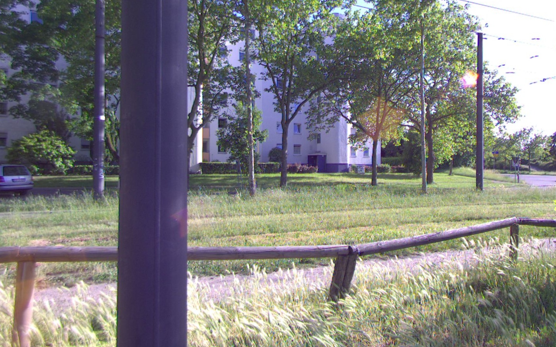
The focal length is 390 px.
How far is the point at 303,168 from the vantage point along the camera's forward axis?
47.5 m

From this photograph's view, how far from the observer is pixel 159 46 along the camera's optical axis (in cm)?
188

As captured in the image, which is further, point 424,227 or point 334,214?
point 334,214

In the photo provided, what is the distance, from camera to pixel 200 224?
8298 mm

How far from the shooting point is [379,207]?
1219 cm

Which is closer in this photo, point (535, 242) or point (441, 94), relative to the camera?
point (535, 242)

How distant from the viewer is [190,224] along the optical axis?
8240 mm

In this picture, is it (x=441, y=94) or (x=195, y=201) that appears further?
(x=441, y=94)

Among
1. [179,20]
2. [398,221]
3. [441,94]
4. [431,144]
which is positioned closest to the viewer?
[179,20]

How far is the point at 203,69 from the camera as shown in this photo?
21.6m

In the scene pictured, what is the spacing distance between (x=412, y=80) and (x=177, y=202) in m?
28.3

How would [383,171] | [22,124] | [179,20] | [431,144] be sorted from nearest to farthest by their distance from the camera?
[179,20] → [22,124] → [431,144] → [383,171]

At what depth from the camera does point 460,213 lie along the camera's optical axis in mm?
10418

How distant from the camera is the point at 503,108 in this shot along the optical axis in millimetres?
29795

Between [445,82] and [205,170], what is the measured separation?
22.2m

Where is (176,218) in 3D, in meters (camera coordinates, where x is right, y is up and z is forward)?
(-2.45, -1.04, 9.84)

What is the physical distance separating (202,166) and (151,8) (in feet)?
131

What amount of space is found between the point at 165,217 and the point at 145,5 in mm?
8638

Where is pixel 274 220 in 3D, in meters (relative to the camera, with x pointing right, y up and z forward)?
(-0.06, -1.04, 9.10)

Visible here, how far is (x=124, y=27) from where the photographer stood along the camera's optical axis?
1.85 meters

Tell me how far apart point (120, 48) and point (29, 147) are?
122 ft

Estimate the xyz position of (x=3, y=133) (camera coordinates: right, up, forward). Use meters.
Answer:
(-24.46, 3.50, 37.08)

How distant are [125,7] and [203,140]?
156 feet
